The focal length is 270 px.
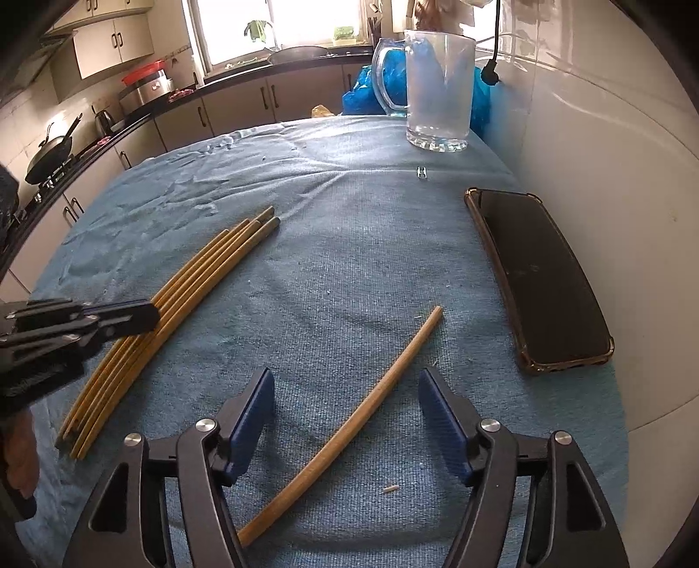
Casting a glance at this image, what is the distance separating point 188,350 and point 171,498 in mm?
90

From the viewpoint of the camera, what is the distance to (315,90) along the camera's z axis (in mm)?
972

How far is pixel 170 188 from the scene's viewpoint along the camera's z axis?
0.273m

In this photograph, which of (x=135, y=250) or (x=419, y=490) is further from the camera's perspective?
(x=135, y=250)

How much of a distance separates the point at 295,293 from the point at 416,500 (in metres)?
0.128

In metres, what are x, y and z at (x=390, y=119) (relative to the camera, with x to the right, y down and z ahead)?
(0.069, -0.275, 0.334)

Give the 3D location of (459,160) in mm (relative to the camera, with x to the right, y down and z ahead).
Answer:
(127, -156, 247)

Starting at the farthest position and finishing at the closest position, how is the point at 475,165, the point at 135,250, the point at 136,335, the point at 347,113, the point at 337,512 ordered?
1. the point at 347,113
2. the point at 475,165
3. the point at 135,250
4. the point at 136,335
5. the point at 337,512

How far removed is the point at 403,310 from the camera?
146mm

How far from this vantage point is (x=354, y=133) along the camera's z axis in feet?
0.995

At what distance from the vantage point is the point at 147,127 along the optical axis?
3.092 ft

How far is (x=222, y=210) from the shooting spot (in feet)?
0.718

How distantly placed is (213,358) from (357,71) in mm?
1326

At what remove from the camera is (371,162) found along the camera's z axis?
0.810ft

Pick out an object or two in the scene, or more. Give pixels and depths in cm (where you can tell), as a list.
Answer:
- clear glass pitcher [439, 88]
- black phone [538, 280]: 13.9 cm
- single chopstick [376, 393]: 11.6 cm
- blue cloth [350, 219]: 19.4 cm
- blue plastic bag [363, 92]: 47.5 cm

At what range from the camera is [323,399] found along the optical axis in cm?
12.1

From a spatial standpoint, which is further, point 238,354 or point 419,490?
point 238,354

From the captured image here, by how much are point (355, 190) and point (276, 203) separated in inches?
2.70
